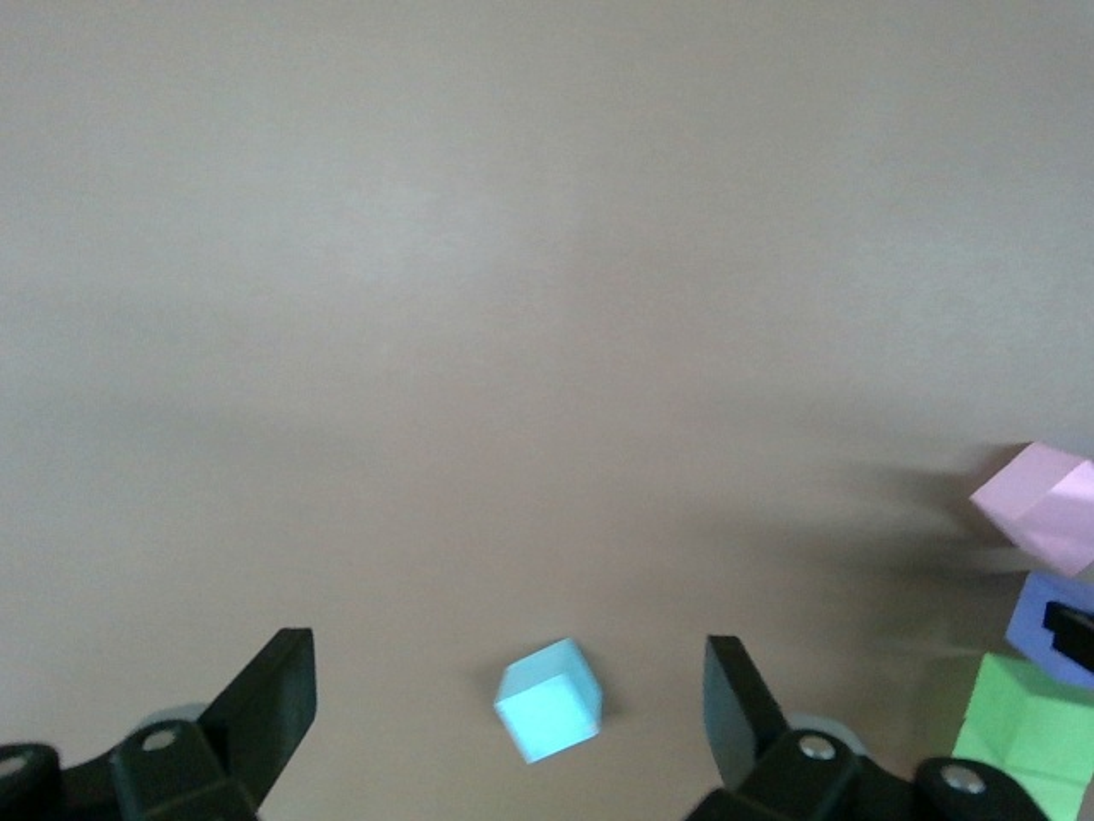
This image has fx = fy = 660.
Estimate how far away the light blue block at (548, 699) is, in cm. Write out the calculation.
Actual size ≈ 8.0 cm
Endpoints: (527, 656), (572, 746)
Apparent size = sqrt((572 - 527)^2 + (746 - 656)^2) = 101 px
Distance from the camera = focal length * actual size / apparent size = 660 * 8.0 / 101 = 52.3 cm
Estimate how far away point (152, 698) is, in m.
0.62
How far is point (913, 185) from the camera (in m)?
0.49
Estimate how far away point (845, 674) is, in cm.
55.6
